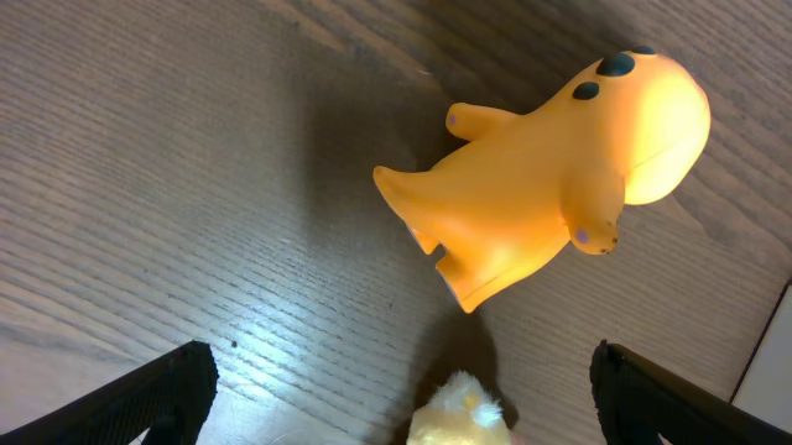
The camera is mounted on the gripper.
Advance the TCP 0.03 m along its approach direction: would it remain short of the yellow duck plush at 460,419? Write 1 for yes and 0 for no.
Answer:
1
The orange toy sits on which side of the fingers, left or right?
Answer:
Right.
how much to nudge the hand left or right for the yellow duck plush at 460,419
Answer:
0.027 m to the right.
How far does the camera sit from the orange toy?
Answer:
0.152 m.
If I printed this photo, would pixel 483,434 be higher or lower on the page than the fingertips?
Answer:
Lower.
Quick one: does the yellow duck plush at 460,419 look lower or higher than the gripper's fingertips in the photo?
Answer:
Lower.
